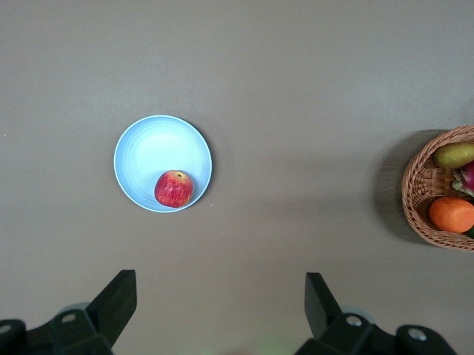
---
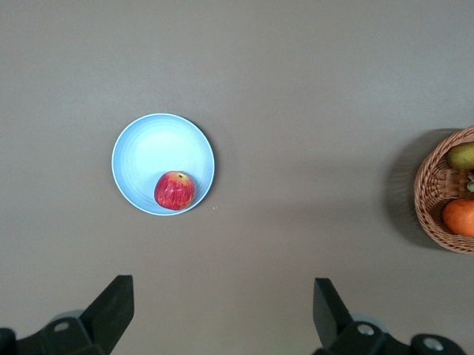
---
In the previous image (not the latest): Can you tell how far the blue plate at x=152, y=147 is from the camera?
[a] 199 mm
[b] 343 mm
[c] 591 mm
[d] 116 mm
c
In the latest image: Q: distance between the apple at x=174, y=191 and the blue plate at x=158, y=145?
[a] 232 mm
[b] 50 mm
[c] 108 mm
c
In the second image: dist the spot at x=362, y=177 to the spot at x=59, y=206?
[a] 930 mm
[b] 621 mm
b
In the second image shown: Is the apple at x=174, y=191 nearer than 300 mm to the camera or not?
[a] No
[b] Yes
a
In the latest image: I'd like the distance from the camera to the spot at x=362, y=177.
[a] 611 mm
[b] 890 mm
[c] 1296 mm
a
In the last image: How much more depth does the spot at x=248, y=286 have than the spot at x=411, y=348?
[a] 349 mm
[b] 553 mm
b
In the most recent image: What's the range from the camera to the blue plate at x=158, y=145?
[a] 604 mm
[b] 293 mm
a
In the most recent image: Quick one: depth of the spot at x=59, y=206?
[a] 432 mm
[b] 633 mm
b
